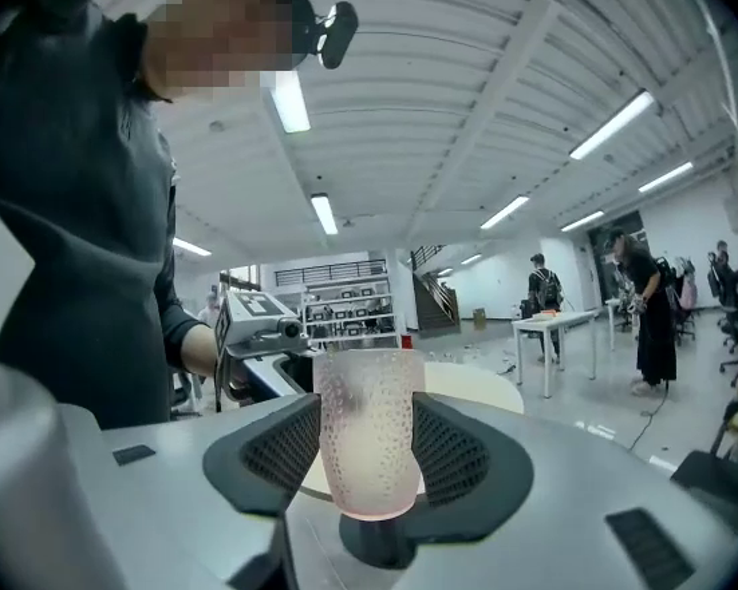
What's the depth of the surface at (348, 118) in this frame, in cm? 160.0cm
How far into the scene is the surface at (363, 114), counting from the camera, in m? 1.572m
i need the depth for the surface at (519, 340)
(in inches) 82.6in
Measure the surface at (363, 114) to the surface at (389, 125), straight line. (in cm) 31.4cm
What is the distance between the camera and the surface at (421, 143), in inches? 80.3in
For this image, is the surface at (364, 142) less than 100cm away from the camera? No
